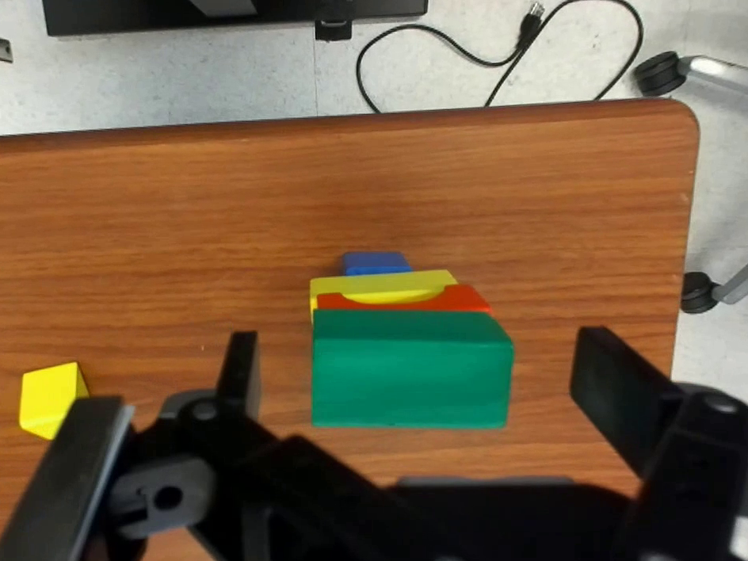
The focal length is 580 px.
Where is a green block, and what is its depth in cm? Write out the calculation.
Position in the image: (410, 365)
Edge pixels: (312, 368), (510, 371)
Apparent size = sqrt((510 - 312)^2 + (371 - 368)^2) = 198 px
Real size ≈ 6.2 cm
Depth = focal length * real size / apparent size = 580 * 6.2 / 198 = 18.2 cm
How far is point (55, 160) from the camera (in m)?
0.274
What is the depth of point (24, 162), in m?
0.274
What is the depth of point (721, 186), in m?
1.039
